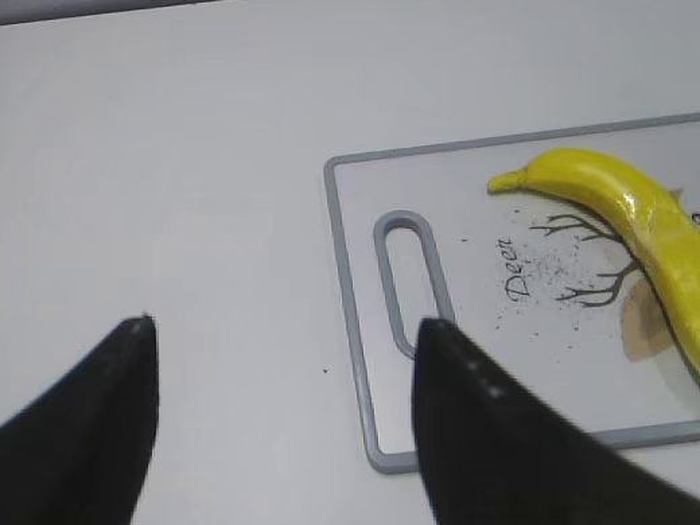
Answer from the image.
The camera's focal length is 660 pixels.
1. Is the banana leftward or rightward of the gripper?
Right.
2. How far forward is the banana, measured from the fingertips along where the gripper points? [millimetres]
283 millimeters.
